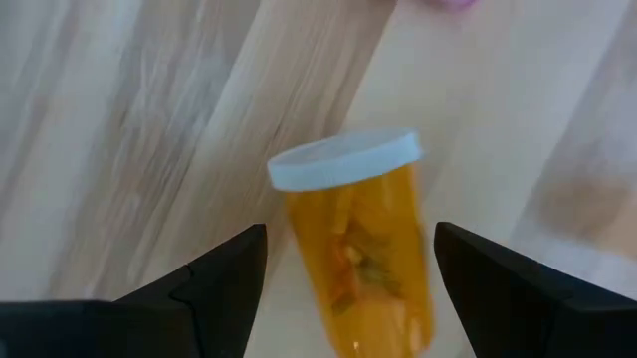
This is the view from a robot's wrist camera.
left/right + up/down from the gripper's centerline to the white cap
Report lengths in cm. Format: JSON Count right and down as positive.
Answer: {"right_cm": -0.2, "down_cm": -2.7}
